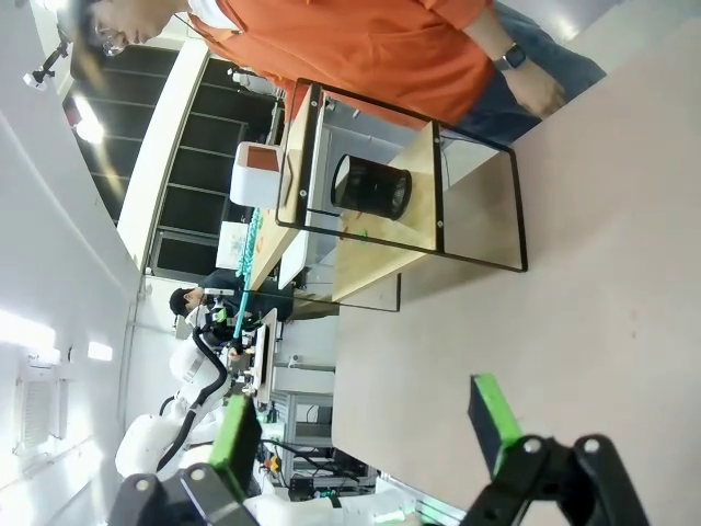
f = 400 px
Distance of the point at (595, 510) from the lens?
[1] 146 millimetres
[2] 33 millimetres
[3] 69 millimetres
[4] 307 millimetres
3
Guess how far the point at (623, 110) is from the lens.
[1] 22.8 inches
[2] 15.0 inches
2
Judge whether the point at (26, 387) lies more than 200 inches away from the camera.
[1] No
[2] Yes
1
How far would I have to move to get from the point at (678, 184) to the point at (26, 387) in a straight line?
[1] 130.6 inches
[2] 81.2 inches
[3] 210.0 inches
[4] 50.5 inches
1
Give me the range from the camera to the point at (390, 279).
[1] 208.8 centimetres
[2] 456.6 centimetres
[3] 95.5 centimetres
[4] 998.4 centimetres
3
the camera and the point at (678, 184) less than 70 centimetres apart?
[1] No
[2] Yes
2
